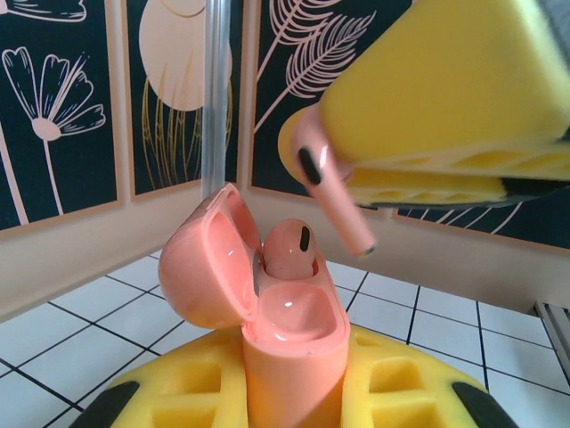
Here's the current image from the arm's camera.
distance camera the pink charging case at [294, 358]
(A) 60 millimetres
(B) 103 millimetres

A

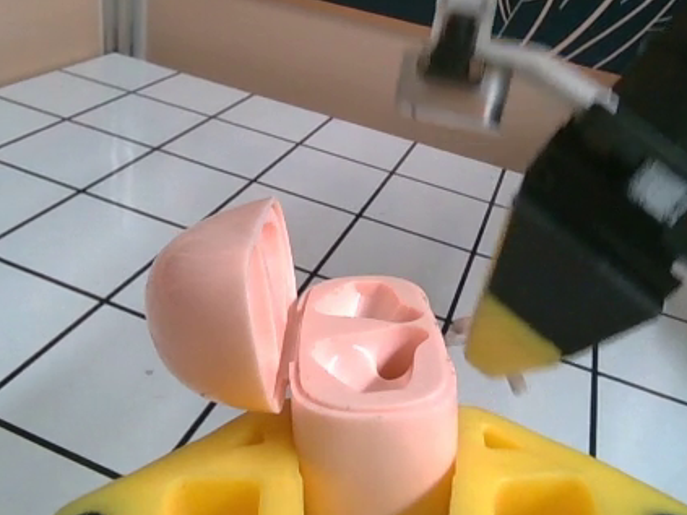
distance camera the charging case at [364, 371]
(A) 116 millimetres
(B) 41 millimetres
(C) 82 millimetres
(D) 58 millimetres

C

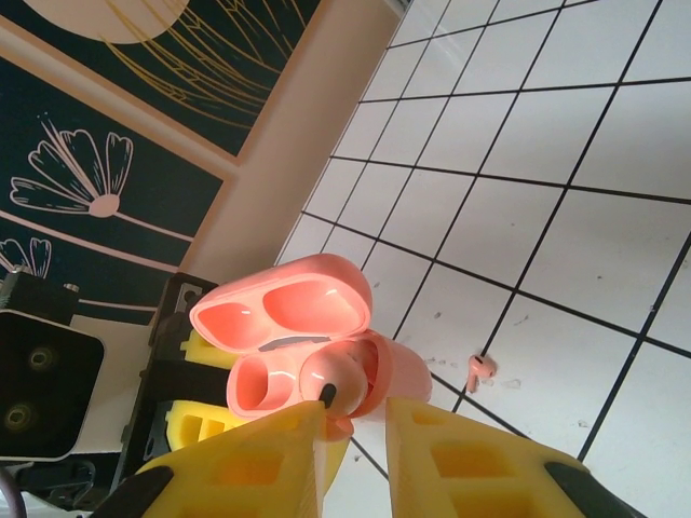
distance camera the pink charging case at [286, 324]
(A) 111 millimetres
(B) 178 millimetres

A

